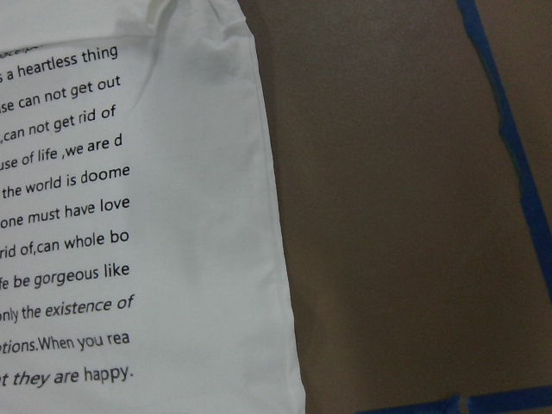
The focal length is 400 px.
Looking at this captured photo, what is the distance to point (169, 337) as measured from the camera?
24.4cm

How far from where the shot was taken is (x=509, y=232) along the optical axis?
215mm

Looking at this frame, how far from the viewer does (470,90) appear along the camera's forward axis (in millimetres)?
230

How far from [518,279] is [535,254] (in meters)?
0.016

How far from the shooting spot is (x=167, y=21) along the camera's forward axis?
0.277 meters

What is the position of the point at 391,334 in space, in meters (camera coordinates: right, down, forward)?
(0.063, 0.071, 0.221)

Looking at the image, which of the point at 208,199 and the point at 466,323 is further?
the point at 208,199

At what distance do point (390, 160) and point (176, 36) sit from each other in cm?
16.8

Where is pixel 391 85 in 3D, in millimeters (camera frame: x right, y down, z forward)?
(69, -72, 240)

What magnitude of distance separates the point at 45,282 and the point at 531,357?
0.298m

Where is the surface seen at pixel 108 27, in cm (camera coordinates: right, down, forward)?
(-12.2, -12.9, 28.7)

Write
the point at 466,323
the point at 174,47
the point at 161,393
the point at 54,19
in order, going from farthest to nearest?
the point at 54,19 > the point at 174,47 > the point at 161,393 > the point at 466,323

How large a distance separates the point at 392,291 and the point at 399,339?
2.6cm

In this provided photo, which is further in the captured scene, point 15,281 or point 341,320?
point 15,281

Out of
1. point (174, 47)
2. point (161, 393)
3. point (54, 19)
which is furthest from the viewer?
point (54, 19)

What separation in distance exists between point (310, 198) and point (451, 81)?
0.350 feet

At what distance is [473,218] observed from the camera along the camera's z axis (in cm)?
22.0

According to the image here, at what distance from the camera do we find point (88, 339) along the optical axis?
257mm

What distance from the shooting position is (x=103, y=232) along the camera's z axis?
0.269m

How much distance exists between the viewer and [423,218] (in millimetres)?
226

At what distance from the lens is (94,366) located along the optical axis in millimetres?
256

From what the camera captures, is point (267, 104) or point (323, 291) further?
point (267, 104)
